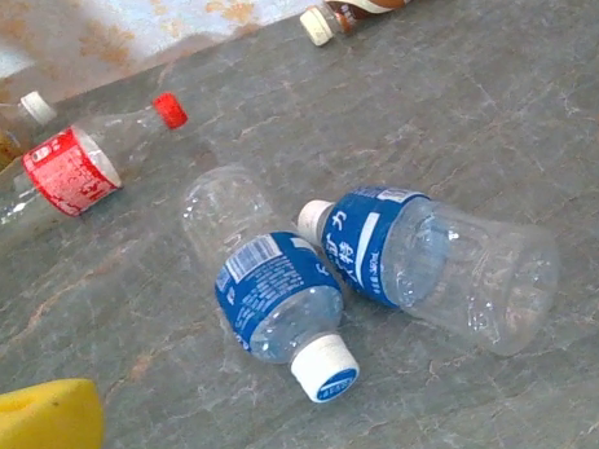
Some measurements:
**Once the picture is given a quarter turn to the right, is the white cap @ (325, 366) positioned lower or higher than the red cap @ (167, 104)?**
Lower.

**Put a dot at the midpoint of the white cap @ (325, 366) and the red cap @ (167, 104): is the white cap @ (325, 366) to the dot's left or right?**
Right.

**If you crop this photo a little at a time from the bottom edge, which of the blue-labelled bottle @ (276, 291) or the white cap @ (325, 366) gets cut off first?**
The white cap.

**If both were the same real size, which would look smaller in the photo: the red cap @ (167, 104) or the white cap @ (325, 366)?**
The red cap.

